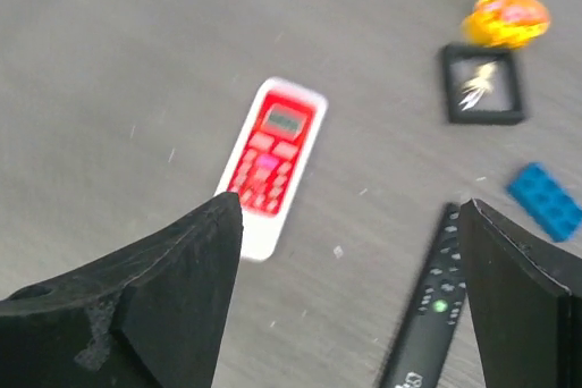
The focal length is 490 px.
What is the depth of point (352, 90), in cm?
41.3
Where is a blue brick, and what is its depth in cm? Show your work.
Position in the image: (538, 192)
Edge pixels: (520, 173), (574, 231)
Apparent size = √((574 − 520)² + (231 − 173)²) = 79 px
Real size ≈ 6.4 cm
Distance from the camera = focal length × real size / apparent size = 490 × 6.4 / 79 = 39.7 cm
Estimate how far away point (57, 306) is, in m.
0.066
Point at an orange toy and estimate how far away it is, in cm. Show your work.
Position in the image: (507, 20)
Edge pixels: (469, 17), (549, 24)
Apparent size = √((549 − 469)² + (24 − 17)²) = 80 px
Real size ≈ 7.2 cm
Distance from the camera = focal length × real size / apparent size = 490 × 7.2 / 80 = 44.1 cm
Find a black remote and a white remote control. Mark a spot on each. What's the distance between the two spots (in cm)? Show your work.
Black remote: pixel (421, 345), depth ≈ 35.2 cm
White remote control: pixel (287, 111), depth ≈ 37.8 cm
Difference across the image ≈ 19.7 cm
Depth difference = 37.8 − 35.2 = 2.6 cm
Distance = √(difference across the image² + depth difference²) = √(19.7² + 2.6²) = 19.9 cm
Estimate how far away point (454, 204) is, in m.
0.394
